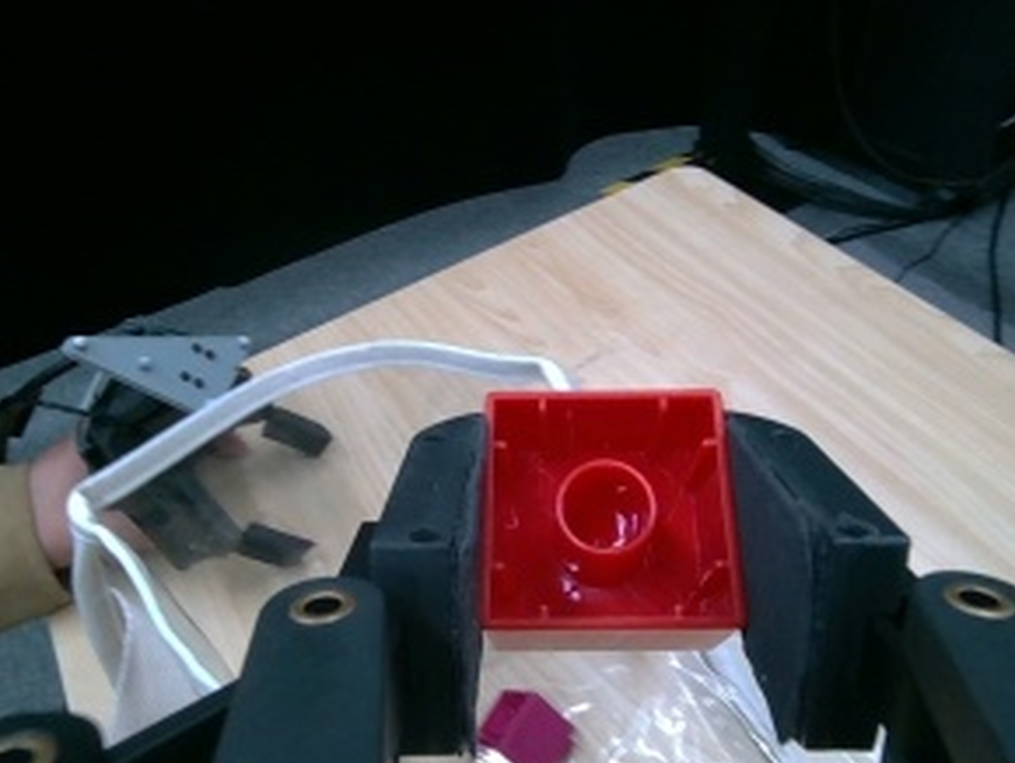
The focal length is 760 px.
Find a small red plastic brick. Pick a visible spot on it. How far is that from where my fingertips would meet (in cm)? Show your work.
Where the fingertips would meet: pixel (598, 465), depth: about 11.2 cm
Small red plastic brick: pixel (526, 733), depth: about 34.2 cm
Ahead = object depth - fingertip depth = 34.2 - 11.2 = 23.0 cm
Right of the fingertips: about -1.4 cm
Down from the fingertips: about 13.4 cm
Distance = sqrt(ahead^2 + right^2 + down^2) = sqrt(23.0^2 + (-1.4)^2 + 13.4^2) = 26.7 cm
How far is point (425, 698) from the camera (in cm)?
7.5
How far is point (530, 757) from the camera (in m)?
0.341
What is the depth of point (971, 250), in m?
1.537
